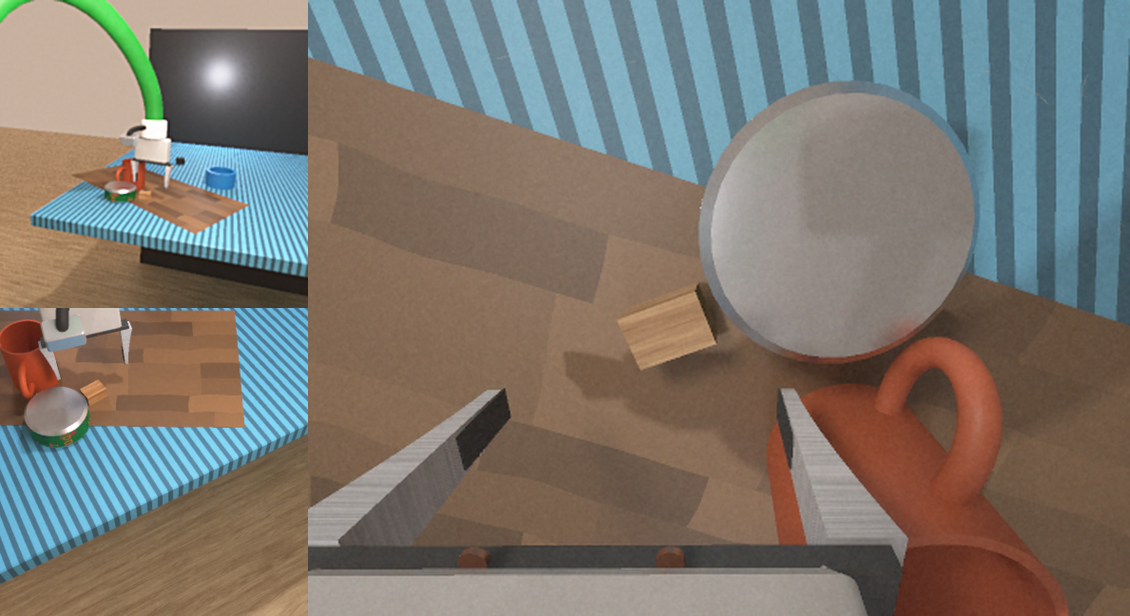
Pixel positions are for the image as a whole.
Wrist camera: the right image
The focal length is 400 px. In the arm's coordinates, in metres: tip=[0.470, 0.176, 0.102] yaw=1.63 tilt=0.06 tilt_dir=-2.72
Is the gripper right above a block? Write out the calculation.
Block: at (668, 326)
Where the gripper would land: (660, 360)
Offset right in the picture ≈ 0.006 m
Offset up in the picture ≈ 0.021 m
Picture right, in the arm's axes = (cos(yaw), sin(yaw)) = (cos(1.63), sin(1.63)) = (-0.059, 0.998)
Picture up, in the arm's axes = (-sin(yaw), cos(yaw)) = (-0.998, -0.059)
Move = offset right · picture right + offset up · picture up = 0.006 · (-0.059, 0.998) + 0.021 · (-0.998, -0.059) = (-0.021, 0.005) m
Target = tip + move = (0.470, 0.176) + (-0.021, 0.005) = (0.449, 0.181) m
Distance to move = √((-0.021)² + 0.005²) = 0.022 m
Lined up (within 0.02 m)? 0.022 ≥ 0.02, so no
